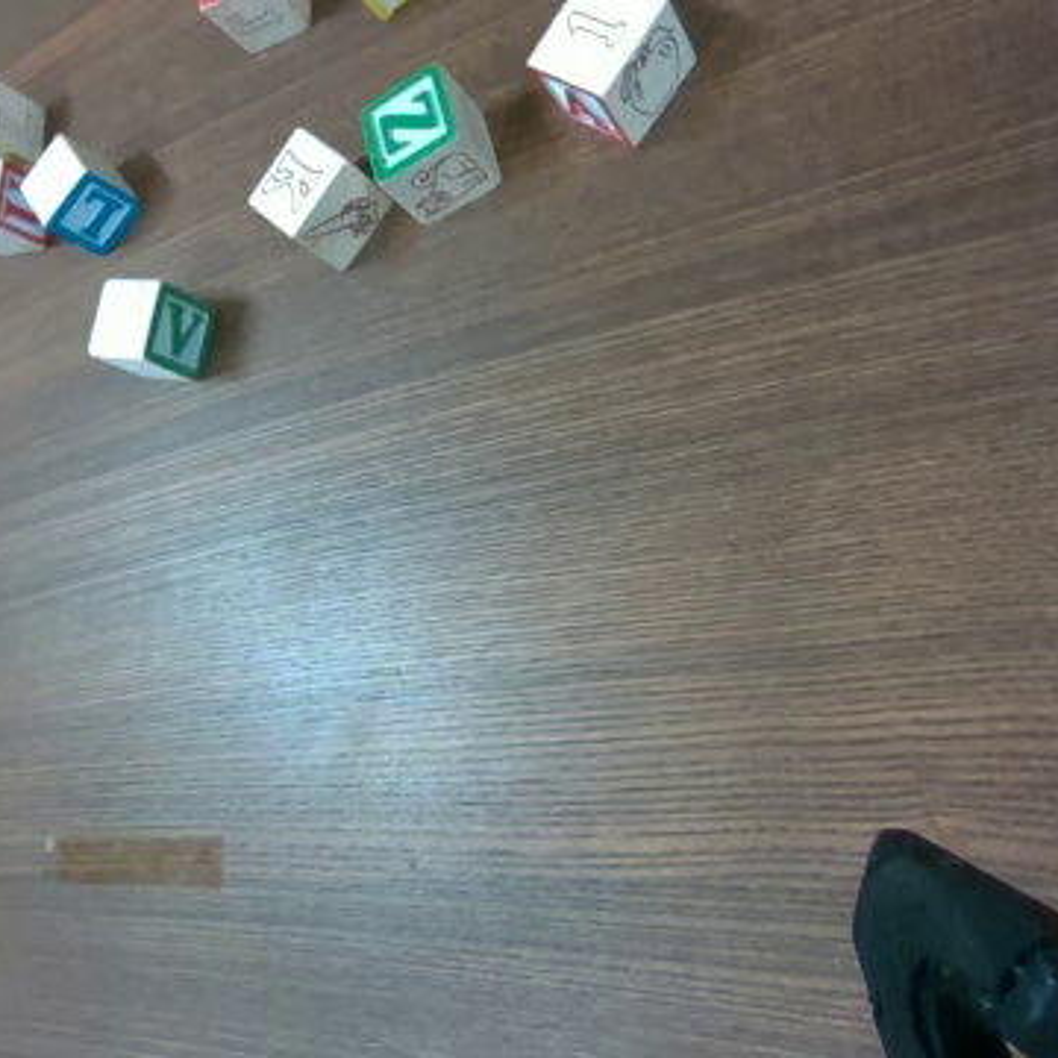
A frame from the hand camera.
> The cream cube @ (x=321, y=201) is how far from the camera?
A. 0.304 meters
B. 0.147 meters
A. 0.304 meters
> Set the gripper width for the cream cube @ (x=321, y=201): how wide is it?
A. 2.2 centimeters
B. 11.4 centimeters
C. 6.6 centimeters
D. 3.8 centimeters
D. 3.8 centimeters
